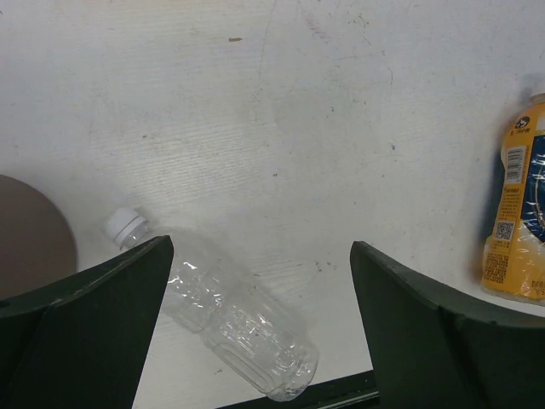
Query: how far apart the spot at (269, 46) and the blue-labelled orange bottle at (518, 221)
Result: about 28.0cm
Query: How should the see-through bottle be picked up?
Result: Gently around its middle, without crushing it
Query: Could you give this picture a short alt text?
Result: Two dark gripper fingers reach over a worn pale surface where a clear bottle and an orange-and-blue labelled item lie.
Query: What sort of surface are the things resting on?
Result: A scuffed, whitish flat surface
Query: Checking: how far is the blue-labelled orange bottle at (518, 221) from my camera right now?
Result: about 30.0cm
